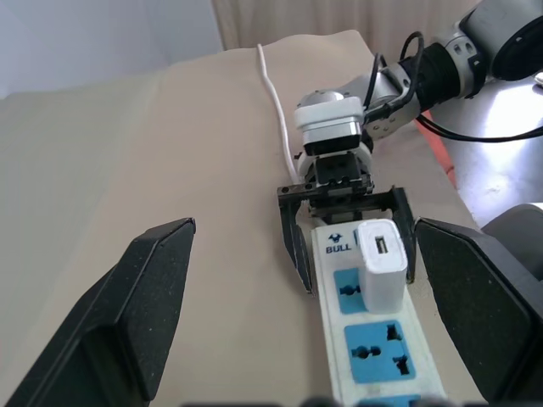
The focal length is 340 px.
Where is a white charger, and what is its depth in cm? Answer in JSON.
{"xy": [382, 275], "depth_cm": 17.8}
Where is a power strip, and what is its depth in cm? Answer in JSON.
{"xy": [379, 356], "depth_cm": 18.8}
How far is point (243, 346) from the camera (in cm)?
24.0
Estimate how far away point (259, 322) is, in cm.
25.1
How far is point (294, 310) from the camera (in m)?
0.25
